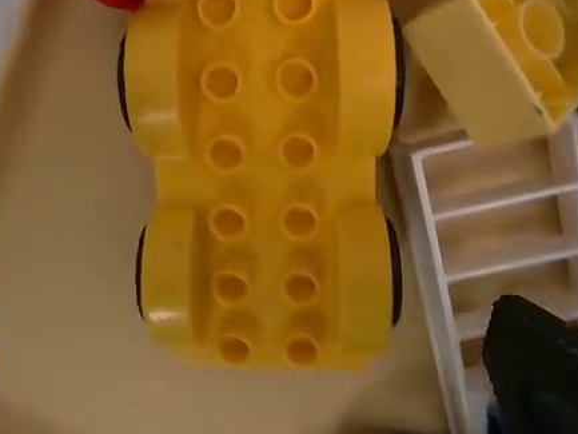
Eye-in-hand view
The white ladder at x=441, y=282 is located 2.5 inches from the end effector's fingertips.
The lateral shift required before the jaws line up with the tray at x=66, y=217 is 2.0 inches left.
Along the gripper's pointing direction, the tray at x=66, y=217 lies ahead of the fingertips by 2.3 inches.
